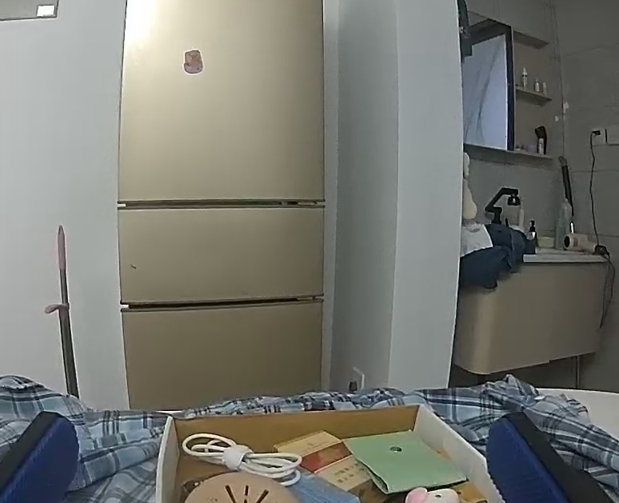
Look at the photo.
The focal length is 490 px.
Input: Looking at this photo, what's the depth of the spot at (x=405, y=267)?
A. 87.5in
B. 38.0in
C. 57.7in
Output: C
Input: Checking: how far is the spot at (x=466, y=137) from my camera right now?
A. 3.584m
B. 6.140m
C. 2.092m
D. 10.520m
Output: C
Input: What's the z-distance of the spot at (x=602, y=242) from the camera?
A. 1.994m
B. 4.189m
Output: A
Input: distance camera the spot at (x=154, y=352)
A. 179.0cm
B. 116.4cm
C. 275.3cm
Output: B
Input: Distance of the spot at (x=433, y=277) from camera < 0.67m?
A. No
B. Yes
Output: A
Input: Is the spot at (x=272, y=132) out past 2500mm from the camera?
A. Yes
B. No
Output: B
